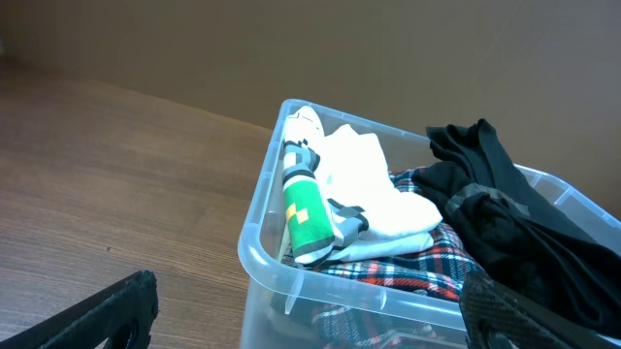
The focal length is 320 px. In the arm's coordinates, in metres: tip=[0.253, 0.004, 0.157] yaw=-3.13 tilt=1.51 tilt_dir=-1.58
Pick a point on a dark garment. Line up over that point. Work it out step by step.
Dark garment: at (538, 253)
Spot straight below the gripper: below the picture
Gap right in the picture ≈ 0.187 m
Gap up in the picture ≈ 0.106 m
Picture right, in the arm's axes = (cos(yaw), sin(yaw)) = (cos(-3.13), sin(-3.13)) = (-1.000, -0.012)
Picture up, in the arm's axes = (-sin(yaw), cos(yaw)) = (0.012, -1.000)
Move = gap right × picture right + gap up × picture up = 0.187 × (-1.000, -0.012) + 0.106 × (0.012, -1.000) = (-0.186, -0.108) m
Target = tip + move = (0.253, 0.004) + (-0.186, -0.108) = (0.067, -0.104) m
Length of the move = √((-0.186)² + (-0.108)²) = 0.215 m
Lined up already (within 0.02 m)? 0.215 ≥ 0.02, so no
